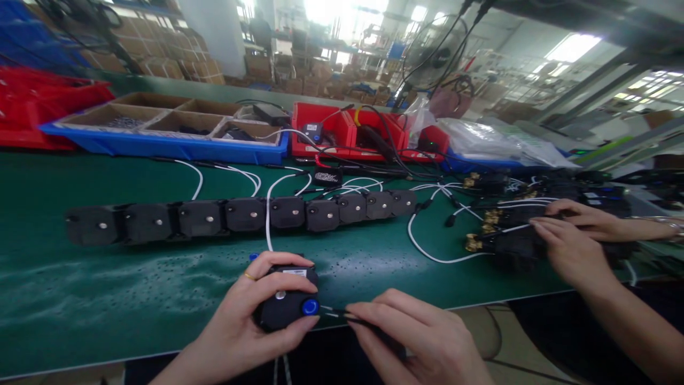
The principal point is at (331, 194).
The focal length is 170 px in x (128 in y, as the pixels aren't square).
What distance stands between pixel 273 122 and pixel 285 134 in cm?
4.7

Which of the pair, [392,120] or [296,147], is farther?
[392,120]

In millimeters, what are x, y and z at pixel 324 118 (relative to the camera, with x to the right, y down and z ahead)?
(-22, -330, 553)

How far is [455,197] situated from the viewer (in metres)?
0.439

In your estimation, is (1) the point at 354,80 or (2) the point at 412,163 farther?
(1) the point at 354,80

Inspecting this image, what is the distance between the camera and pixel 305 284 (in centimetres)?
16.2

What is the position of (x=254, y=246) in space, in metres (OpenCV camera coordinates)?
(-0.125, 0.111, 0.274)

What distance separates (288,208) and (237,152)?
0.784 feet

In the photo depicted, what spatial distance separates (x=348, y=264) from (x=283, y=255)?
5.47 inches

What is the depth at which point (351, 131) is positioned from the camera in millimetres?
448

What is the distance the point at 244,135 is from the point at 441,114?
107.9cm

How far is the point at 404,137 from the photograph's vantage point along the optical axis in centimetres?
49.3

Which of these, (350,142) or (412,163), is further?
(412,163)

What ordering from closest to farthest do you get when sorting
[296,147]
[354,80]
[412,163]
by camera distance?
[296,147]
[412,163]
[354,80]

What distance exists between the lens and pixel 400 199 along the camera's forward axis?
316 millimetres

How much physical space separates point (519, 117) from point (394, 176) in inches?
36.47

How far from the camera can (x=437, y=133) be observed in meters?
0.562

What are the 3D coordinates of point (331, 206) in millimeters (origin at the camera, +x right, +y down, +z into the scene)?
(0, 24, 272)

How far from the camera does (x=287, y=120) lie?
0.421 metres

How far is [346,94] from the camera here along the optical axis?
3614mm

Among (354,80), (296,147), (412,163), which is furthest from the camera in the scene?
(354,80)

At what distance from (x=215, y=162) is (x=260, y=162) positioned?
0.329ft

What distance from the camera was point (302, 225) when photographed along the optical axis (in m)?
0.270
